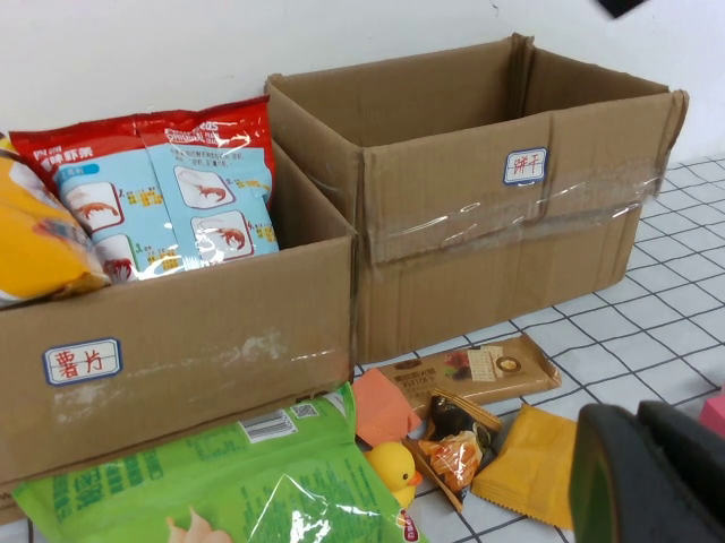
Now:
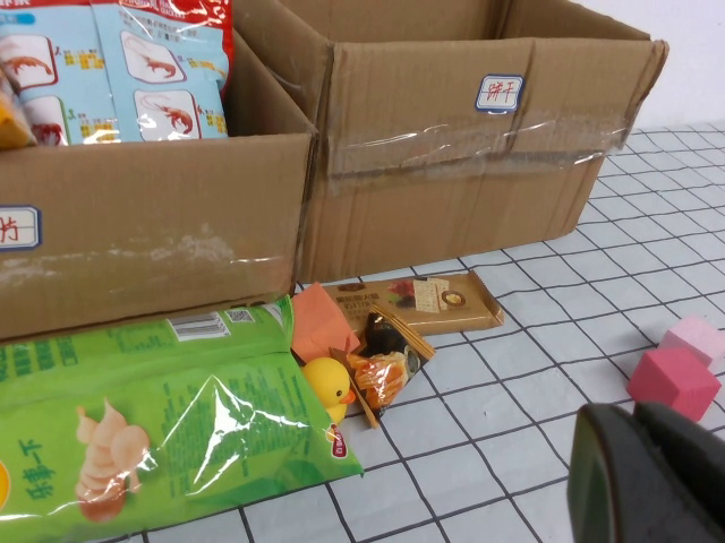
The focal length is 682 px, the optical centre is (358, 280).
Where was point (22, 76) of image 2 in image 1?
[92, 220]
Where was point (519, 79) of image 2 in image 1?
[543, 151]
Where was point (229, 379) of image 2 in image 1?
[300, 476]
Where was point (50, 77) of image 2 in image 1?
[117, 218]
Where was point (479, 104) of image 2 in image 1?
[507, 179]
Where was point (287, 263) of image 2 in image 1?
[343, 353]
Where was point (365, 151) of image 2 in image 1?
[404, 238]
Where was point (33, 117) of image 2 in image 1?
[105, 254]
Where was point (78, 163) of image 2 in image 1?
[148, 295]
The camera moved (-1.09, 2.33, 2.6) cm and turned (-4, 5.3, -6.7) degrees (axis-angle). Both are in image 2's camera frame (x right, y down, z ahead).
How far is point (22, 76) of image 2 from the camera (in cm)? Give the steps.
In image 1: (92, 220)
Lens distortion: small
Corrected for the turn = (92, 220) rotated by (4, -5.3, 6.7) degrees = (26, 132)
Parallax in y = 132 - 76 = 56 px
Pixels from centre = 132 - 280 = -148 px
Depth = (focal length · move down - pixels from centre · move ahead) / parallax = (682 · 2.33 - (-148) · 2.6) / 56 = (1589.06 - (-384.8)) / 56 = 1973.86 / 56 = 35.2 cm
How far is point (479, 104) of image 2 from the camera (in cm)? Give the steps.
In image 1: (507, 179)
Lens distortion: small
Corrected for the turn = (507, 179) rotated by (4, -5.3, 6.7) degrees = (457, 146)
Parallax in y = 146 - 104 = 42 px
Pixels from centre = 146 - 280 = -134 px
Depth = (focal length · move down - pixels from centre · move ahead) / parallax = (682 · 2.33 - (-134) · 2.6) / 42 = (1589.06 - (-348.4)) / 42 = 1937.46 / 42 = 46.1 cm
